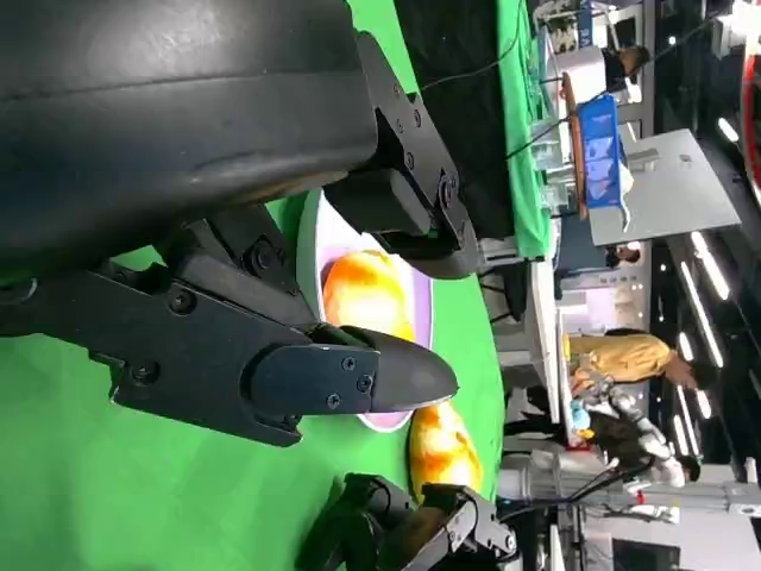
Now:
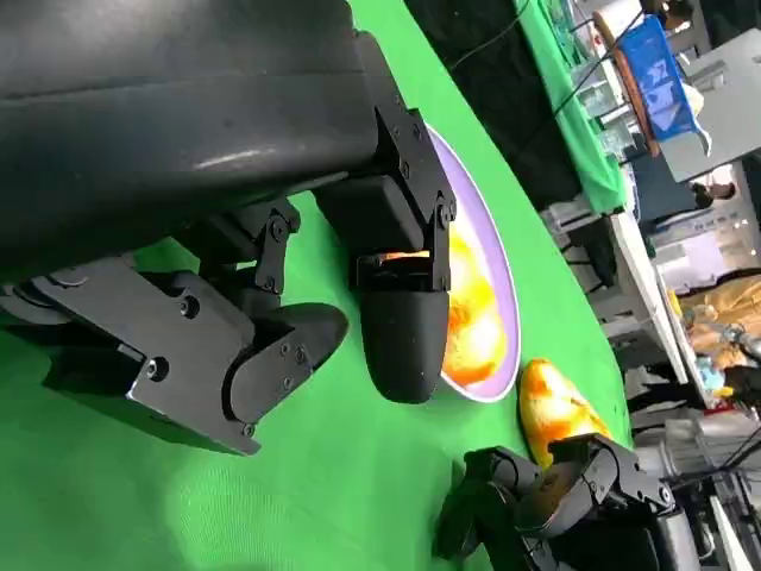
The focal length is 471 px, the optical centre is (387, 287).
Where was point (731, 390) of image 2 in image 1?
[592, 434]
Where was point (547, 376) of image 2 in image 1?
[441, 412]
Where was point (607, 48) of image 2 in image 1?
[567, 111]
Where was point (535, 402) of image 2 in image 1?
[425, 432]
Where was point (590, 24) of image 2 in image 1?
[558, 82]
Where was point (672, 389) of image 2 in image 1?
[545, 422]
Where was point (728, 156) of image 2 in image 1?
[641, 235]
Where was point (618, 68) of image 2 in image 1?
[572, 132]
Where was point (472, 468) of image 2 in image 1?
[350, 490]
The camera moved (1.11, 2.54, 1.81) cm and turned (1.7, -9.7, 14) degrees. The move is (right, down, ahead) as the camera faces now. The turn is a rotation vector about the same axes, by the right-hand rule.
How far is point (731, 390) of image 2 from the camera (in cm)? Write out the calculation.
In image 1: (592, 434)
Lens distortion: small
Without the rotation = (592, 434) rotated by (-1.7, 9.7, -14) degrees = (733, 395)
Parallax in y = 395 − 390 = 5 px, too small to triangulate
Estimated depth ≈ 260.3 cm
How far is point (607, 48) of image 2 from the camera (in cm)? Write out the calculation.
In image 1: (567, 111)
Lens distortion: small
Without the rotation = (567, 111) rotated by (-1.7, 9.7, -14) degrees = (610, 64)
Parallax in y = 64 − 48 = 16 px
Pixels from centre = 64 − 287 = -223 px
Depth = (focal length × move down − pixels from centre × move ahead) / parallax = (471 × 2.54 − (-223) × 1.81) / 16 = (1196.34 − (-403.63)) / 16 = 1599.97 / 16 = 100.0 cm
